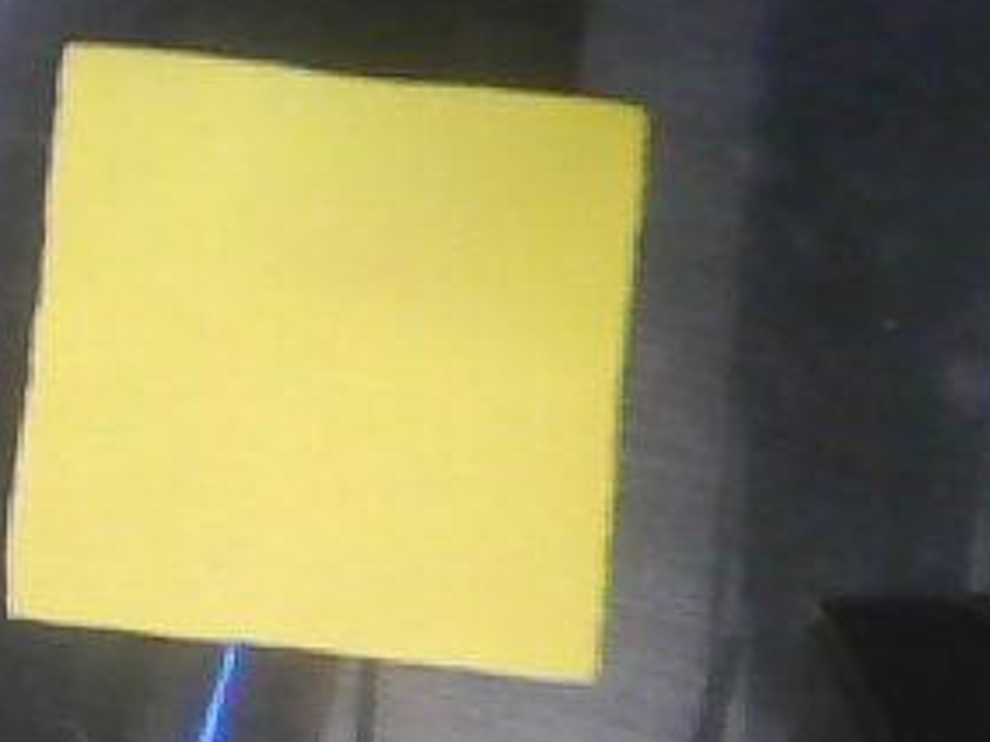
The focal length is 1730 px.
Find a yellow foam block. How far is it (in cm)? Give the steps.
Pixel: (323, 407)
Opposite edges: (36, 328), (616, 393)
Size in the image = sqrt((616 - 36)^2 + (393 - 328)^2) = 584 px
Physical size: about 6.0 cm
Depth = focal length * physical size / size in the image = 1730 * 6.0 / 584 = 17.8 cm
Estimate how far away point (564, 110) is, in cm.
18.1
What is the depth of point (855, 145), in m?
0.234
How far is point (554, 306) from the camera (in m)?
0.179
